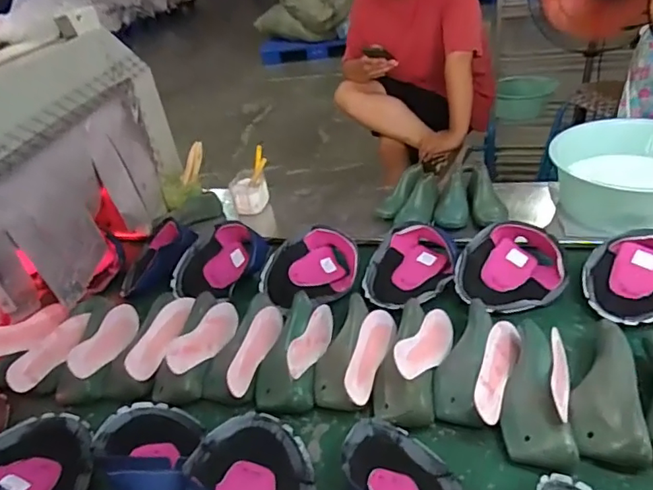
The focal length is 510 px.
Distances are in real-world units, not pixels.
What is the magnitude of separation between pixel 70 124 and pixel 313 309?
2.048ft

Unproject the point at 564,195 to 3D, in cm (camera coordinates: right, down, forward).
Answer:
(50.4, -10.3, 111.3)

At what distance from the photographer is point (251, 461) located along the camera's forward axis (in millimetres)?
695

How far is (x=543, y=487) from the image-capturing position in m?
0.59

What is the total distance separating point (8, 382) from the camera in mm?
817

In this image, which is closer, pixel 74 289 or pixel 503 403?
pixel 503 403

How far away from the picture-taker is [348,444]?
0.64m

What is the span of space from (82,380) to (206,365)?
0.659 feet

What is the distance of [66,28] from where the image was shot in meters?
1.07

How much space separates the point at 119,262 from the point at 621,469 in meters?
1.03

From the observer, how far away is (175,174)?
139.0 centimetres

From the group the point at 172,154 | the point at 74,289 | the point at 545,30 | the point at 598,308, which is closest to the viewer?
the point at 598,308

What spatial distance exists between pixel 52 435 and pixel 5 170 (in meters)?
0.46

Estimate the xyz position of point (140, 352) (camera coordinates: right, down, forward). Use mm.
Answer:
(-320, 186, 863)

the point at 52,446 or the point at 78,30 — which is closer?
the point at 52,446

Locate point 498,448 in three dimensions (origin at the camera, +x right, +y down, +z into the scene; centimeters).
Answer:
(23.8, 28.2, 69.9)

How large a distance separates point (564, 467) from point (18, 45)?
114.7 cm

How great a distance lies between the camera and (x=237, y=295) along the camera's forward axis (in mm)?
1049

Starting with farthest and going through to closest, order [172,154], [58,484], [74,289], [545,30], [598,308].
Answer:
[545,30] → [172,154] → [74,289] → [598,308] → [58,484]

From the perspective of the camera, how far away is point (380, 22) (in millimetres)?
1936

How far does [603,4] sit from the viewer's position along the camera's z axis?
1934 mm

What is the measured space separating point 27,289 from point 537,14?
199.9 cm

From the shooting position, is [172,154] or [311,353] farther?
[172,154]
